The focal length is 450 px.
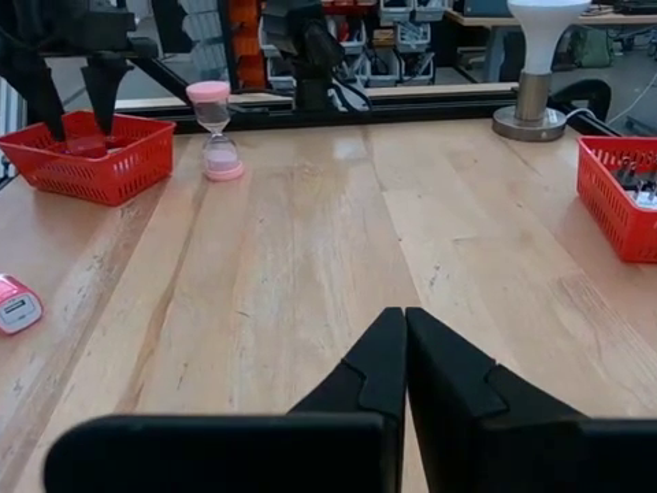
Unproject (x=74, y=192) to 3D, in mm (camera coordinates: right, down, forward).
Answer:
(-263, -56, 479)

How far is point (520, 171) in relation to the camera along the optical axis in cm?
49.8

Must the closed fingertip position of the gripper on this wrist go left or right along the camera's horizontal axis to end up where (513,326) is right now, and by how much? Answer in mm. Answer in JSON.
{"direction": "right", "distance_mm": 111}

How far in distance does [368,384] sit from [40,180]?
1.753 feet

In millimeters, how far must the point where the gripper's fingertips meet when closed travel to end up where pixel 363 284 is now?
241

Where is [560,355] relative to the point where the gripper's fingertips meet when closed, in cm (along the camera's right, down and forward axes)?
(13.3, 5.2, 17.0)

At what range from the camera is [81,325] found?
12.93 inches

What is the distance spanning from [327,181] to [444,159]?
0.492ft

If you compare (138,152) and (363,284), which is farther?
(138,152)

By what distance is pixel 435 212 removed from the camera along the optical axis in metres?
0.432

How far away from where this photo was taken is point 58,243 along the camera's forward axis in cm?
41.9

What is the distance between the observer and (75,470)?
0.119 feet

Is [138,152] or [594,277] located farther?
[138,152]

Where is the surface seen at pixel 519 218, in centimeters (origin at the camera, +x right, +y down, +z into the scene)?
(18.5, -2.7, 41.7)

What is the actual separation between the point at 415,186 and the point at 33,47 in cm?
38.3

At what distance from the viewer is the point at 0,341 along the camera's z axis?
319 millimetres

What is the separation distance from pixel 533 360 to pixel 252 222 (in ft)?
0.903

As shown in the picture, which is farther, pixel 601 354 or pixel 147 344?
pixel 147 344

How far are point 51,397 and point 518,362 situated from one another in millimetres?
288

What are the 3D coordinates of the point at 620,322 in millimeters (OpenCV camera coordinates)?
(207, 54, 298)

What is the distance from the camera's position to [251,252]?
39.2 cm

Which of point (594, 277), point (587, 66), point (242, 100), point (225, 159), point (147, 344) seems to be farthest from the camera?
point (587, 66)

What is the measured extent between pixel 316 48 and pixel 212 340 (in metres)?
0.428

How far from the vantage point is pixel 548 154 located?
53.7 centimetres

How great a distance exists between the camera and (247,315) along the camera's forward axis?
1.072 feet

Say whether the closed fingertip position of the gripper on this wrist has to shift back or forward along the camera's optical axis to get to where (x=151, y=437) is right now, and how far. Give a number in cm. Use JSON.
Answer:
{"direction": "back", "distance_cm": 7.3}

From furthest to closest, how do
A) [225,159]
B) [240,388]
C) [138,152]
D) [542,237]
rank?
1. [225,159]
2. [138,152]
3. [542,237]
4. [240,388]
